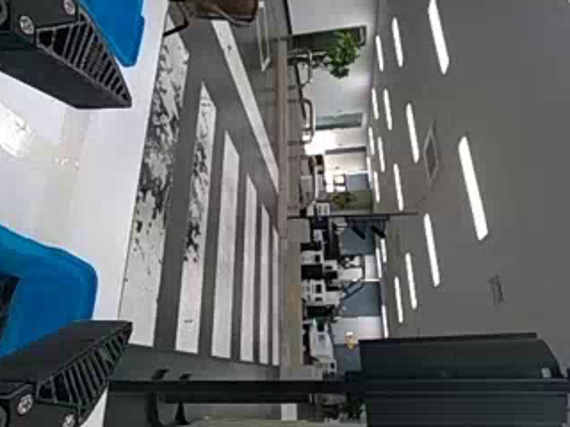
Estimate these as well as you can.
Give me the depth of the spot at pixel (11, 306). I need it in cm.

~41.5 cm

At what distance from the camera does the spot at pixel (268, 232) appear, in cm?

~596.3 cm

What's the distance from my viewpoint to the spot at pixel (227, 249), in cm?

~376.1 cm

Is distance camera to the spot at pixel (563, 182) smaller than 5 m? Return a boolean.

True

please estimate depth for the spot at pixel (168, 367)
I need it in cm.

~237.9 cm

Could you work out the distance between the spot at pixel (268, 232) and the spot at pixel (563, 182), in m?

~3.921 m

